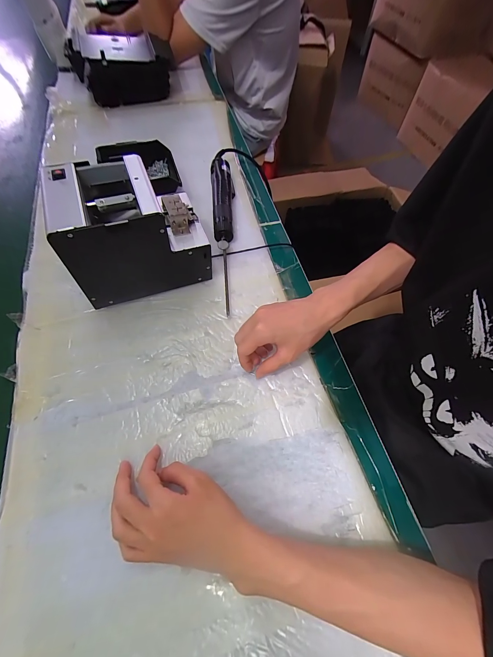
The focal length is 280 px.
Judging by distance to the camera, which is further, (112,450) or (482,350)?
(112,450)

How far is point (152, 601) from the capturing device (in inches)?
10.45

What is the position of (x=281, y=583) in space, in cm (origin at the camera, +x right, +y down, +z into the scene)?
(3.0, 21.4, 23.6)

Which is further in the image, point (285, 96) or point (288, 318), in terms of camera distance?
point (285, 96)

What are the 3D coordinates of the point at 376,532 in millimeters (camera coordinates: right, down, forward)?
(137, 216, 298)

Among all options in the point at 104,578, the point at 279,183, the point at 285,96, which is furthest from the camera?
the point at 279,183

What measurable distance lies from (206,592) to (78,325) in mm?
357

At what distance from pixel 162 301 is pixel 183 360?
0.348 ft

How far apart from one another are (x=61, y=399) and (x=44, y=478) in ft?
0.289

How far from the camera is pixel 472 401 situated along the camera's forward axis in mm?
262

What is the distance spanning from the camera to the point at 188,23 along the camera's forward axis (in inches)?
28.88

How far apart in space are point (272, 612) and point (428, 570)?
14.8cm

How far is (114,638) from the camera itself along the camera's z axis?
253mm

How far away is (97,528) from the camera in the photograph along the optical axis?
289 mm

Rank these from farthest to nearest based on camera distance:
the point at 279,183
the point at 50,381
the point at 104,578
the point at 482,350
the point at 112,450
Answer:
the point at 279,183, the point at 50,381, the point at 112,450, the point at 104,578, the point at 482,350

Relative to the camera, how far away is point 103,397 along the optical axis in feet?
1.172

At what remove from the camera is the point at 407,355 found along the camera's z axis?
15.10 inches

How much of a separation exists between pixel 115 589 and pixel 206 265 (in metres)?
0.382

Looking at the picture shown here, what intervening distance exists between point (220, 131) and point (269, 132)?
50.2cm

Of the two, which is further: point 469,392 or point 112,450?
point 112,450

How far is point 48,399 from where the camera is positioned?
35.2cm

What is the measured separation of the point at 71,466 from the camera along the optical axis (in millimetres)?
318

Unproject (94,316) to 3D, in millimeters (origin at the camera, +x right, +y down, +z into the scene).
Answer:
(-224, -17, 413)
